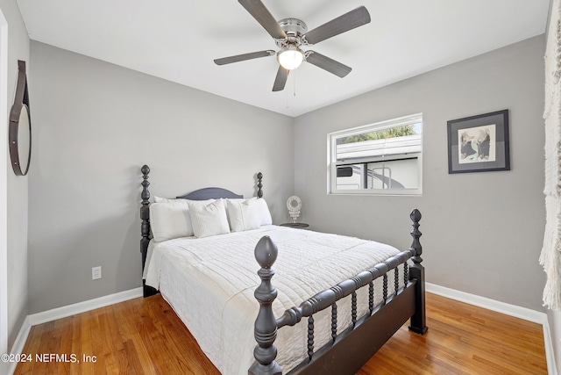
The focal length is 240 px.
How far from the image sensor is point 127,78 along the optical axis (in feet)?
8.76

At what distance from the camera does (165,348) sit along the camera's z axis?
1.81m

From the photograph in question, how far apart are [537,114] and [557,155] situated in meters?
1.62

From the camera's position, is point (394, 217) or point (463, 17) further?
point (394, 217)

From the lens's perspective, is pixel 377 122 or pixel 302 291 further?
pixel 377 122

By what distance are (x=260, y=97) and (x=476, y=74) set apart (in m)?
2.53

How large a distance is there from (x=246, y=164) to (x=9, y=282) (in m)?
2.71

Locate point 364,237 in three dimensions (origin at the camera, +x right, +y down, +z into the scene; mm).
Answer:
(1167, 697, 3352)

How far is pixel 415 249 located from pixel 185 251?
1.96m

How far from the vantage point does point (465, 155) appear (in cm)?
251

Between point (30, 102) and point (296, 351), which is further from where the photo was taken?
point (30, 102)

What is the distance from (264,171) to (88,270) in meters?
2.54

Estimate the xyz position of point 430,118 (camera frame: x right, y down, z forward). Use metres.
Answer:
(1.72, -0.78, 2.76)

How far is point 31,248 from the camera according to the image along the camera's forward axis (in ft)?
6.97

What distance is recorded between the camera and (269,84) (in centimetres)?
308

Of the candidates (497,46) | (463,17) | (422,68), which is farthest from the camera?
(422,68)

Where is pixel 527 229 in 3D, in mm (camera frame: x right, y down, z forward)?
(2232, 381, 2174)

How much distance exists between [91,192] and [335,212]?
307cm

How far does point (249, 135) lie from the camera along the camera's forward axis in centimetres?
382

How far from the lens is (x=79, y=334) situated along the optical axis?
199cm

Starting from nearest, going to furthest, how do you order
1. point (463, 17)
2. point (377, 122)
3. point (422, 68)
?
point (463, 17), point (422, 68), point (377, 122)

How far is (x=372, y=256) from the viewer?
188 centimetres

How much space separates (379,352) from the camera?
5.77 feet
